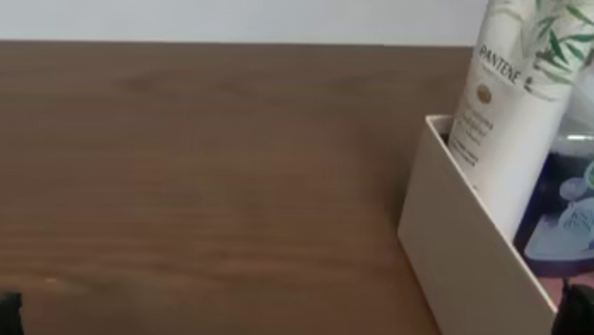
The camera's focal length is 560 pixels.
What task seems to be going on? The gripper seems to be putting toiletries into a box or taking them out, though it isn't holding anything visible.
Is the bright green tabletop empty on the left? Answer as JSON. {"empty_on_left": true, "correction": "The tabletop is brown, not bright green."}
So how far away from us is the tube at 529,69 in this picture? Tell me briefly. Roughly 24.7 cm.
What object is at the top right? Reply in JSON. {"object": "white Pantene bottle"}
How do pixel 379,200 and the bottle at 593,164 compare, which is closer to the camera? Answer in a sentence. The bottle at 593,164 is in front.
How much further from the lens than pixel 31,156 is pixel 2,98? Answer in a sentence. Pixel 2,98 sits 6.4 cm further back.
